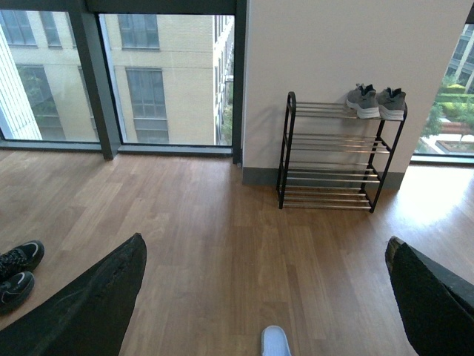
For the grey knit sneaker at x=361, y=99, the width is 0.110 metres.
